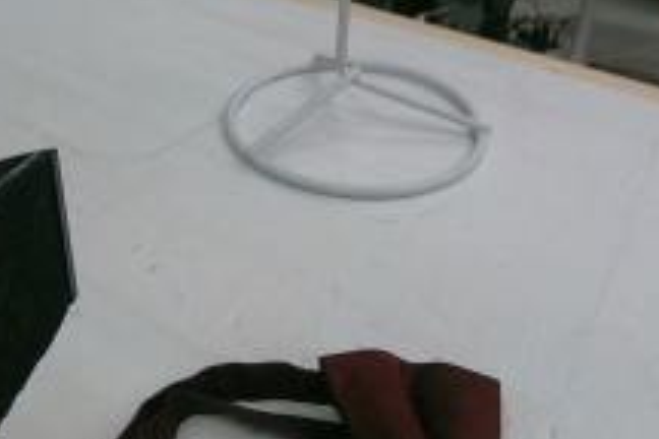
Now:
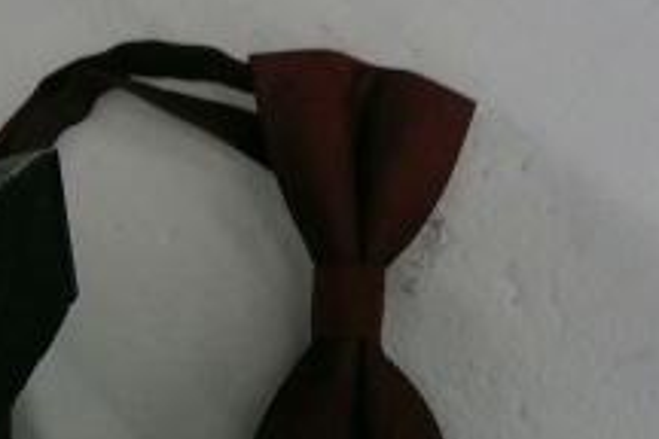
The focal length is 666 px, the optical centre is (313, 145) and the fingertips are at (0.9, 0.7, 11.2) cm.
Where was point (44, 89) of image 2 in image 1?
[145, 411]
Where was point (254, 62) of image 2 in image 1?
[324, 363]
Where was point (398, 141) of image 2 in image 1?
[452, 414]
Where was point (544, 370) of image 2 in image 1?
out of view
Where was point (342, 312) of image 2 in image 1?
out of view
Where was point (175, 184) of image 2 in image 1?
out of view
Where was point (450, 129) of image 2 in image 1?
[487, 402]
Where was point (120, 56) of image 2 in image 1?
[203, 379]
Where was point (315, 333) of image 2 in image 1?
out of view
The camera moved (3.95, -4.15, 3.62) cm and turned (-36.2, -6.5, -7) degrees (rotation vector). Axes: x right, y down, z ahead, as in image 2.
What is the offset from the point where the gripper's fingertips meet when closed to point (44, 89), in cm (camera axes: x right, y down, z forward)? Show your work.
Same point in image 1: (145, 411)
Lens distortion: small
Without the rotation = (145, 411) rotated by (36.2, 6.5, 7) degrees = (226, -44)
Parallax in x = 226 - 44 = 182 px
Pixels from centre = 226 - 313 = -87 px
Depth = (focal length * move right - pixels from centre * move ahead) / parallax = (666 * 3.95 - (-87) * 3.62) / 182 = (2630.7 - (-314.94)) / 182 = 2945.64 / 182 = 16.2 cm
Right of the camera = (x - centre x) * depth / focal length = (44 - 313) * 16.2 / 666 = -6.5 cm
Down from the camera = (y - centre y) * depth / focal length = (89 - 145) * 16.2 / 666 = -1.4 cm
From the fingertips = (right, down, depth) - fingertips = (-6.5, -1.4, 16.2) - (0.9, 0.7, 11.2) = (-7.4, -2.1, 5.0) cm
If I closed now, would that point be between the fingertips? no
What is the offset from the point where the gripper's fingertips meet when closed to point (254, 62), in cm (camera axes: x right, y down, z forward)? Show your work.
Same point in image 1: (324, 363)
Lens distortion: small
Without the rotation = (324, 363) rotated by (36.2, 6.5, 7) degrees = (402, -67)
Parallax in x = 402 - 254 = 148 px
Pixels from centre = 402 - 313 = 89 px
Depth = (focal length * move right - pixels from centre * move ahead) / parallax = (666 * 3.95 - 89 * 3.62) / 148 = (2630.7 - 322.18) / 148 = 2308.52 / 148 = 15.6 cm
Right of the camera = (x - centre x) * depth / focal length = (254 - 313) * 15.6 / 666 = -1.4 cm
Down from the camera = (y - centre y) * depth / focal length = (62 - 145) * 15.6 / 666 = -1.9 cm
From the fingertips = (right, down, depth) - fingertips = (-1.4, -1.9, 15.6) - (0.9, 0.7, 11.2) = (-2.3, -2.6, 4.4) cm
If I closed now, would that point be between the fingertips? no
